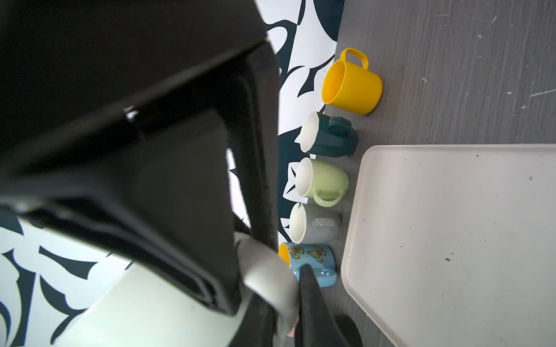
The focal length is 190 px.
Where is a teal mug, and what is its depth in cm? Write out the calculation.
Position in the image: (328, 141)
Edge pixels: (301, 130), (357, 142)
Size in pixels = √((357 − 301)² + (142 − 130)²) = 57 px
Real size ≈ 12.8 cm
Distance = focal length × real size ÷ size in pixels = 190 × 12.8 ÷ 57 = 42.7 cm
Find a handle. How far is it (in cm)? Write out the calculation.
Position in the image: (271, 279)
Edge pixels: (252, 290), (288, 266)
Size in pixels = √((288 − 252)² + (290 − 266)²) = 43 px
Real size ≈ 1.6 cm
Distance = focal length × real size ÷ size in pixels = 190 × 1.6 ÷ 43 = 7.1 cm
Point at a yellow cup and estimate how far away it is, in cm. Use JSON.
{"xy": [352, 85], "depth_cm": 36.6}
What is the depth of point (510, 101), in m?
0.218
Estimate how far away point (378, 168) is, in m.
0.369
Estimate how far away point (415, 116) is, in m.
0.322
